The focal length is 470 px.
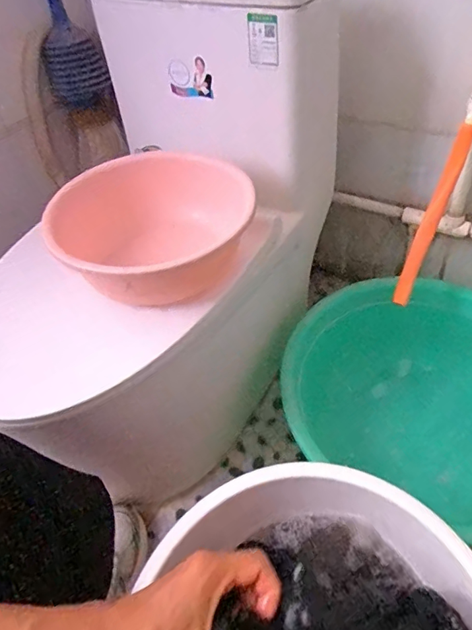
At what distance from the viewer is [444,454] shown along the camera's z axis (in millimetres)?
764

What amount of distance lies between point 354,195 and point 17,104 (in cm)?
76.9

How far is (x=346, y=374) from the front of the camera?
87.4 centimetres

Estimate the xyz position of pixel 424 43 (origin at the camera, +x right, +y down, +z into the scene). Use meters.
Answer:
(0.328, -0.472, 0.752)

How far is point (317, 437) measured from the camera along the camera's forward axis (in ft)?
2.63

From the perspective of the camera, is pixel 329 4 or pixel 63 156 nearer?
pixel 329 4

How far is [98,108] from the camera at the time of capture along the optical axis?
3.581 feet

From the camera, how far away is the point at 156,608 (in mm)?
367

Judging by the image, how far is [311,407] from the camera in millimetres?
830

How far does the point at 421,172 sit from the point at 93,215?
0.64 meters

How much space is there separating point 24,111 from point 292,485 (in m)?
0.98

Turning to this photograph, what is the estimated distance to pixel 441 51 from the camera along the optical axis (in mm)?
749

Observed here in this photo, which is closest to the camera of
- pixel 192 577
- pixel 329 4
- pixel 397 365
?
pixel 192 577

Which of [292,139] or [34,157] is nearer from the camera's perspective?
[292,139]

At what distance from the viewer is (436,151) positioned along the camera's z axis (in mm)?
864

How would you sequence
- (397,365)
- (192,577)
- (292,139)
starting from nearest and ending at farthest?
1. (192,577)
2. (292,139)
3. (397,365)

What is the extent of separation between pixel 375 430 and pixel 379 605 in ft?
1.34

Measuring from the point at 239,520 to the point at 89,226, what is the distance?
1.544ft

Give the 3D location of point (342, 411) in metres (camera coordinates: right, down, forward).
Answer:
(0.187, 0.165, 0.834)

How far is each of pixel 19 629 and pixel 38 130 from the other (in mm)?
1019

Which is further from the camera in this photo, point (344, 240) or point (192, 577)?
point (344, 240)

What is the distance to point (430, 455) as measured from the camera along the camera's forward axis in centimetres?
76.8

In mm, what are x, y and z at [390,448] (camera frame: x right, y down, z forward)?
(253, 215, 786)
